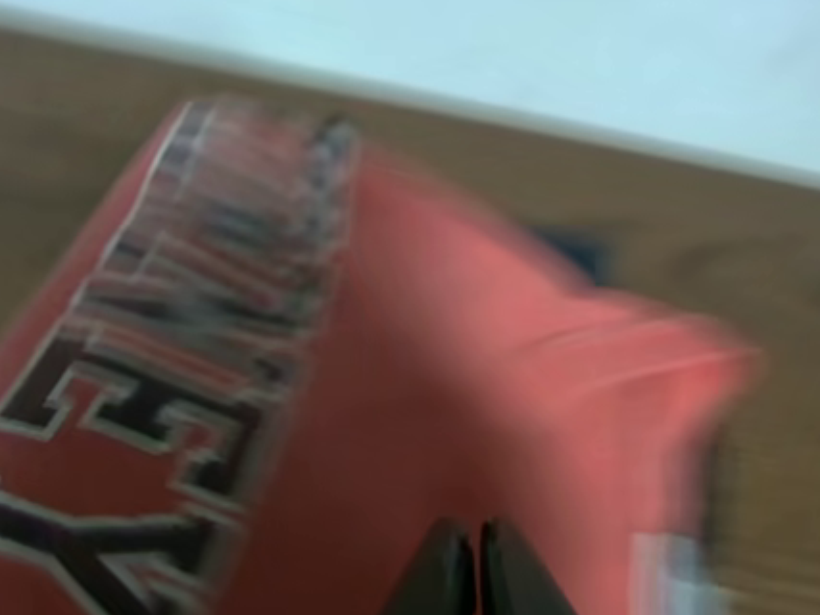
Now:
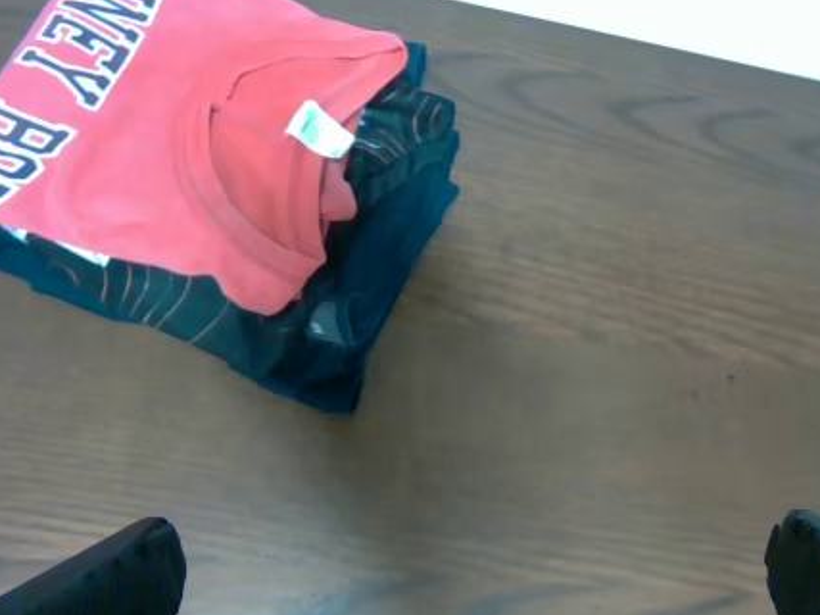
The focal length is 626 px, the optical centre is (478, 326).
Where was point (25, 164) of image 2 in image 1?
out of view
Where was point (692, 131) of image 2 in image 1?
out of view
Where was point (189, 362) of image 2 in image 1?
out of view
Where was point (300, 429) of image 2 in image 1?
out of view
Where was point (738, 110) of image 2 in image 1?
out of view
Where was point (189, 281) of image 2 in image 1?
out of view
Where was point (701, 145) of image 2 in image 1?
out of view
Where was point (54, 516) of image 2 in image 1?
out of view
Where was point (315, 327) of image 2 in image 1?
out of view
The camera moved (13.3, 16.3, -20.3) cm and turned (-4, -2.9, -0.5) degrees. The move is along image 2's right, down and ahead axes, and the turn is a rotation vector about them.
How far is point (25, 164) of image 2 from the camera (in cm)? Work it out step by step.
In image 1: out of view, so can't triangulate
Estimated depth ≈ 31.7 cm
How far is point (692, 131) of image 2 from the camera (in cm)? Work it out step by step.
In image 1: out of view, so can't triangulate
Estimated depth ≈ 61.3 cm
